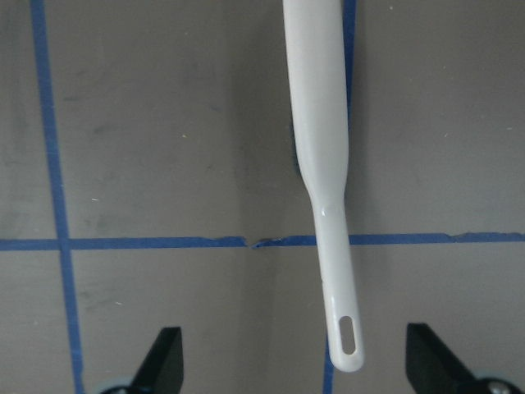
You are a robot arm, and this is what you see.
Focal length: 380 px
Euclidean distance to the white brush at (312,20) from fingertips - 7.8 inches
